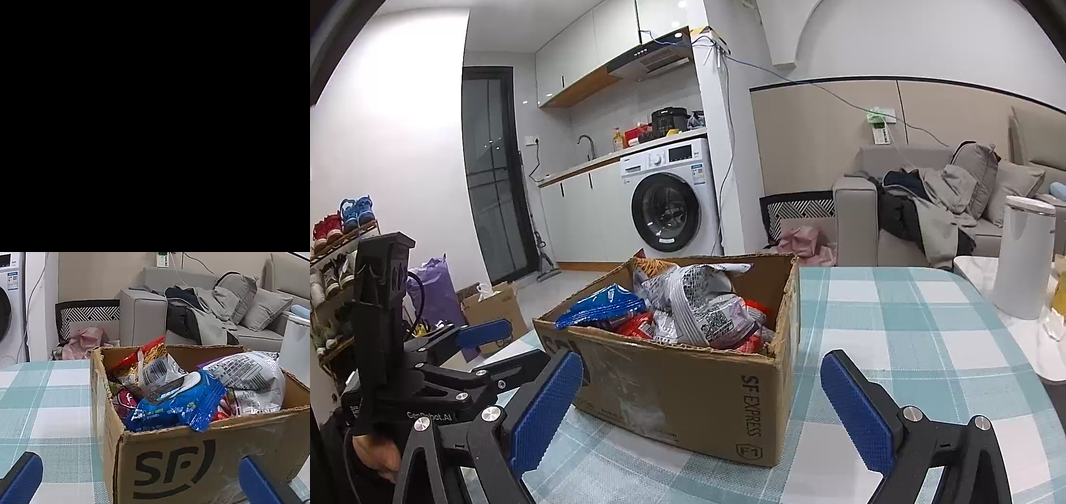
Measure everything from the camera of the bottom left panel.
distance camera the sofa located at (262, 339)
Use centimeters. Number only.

181.1

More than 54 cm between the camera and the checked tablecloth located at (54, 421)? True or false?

False.

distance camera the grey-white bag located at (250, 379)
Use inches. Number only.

8.8

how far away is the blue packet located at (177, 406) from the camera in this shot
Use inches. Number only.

7.0

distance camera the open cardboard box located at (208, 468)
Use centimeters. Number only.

18.1

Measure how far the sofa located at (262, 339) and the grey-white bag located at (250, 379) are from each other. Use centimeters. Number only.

180.8

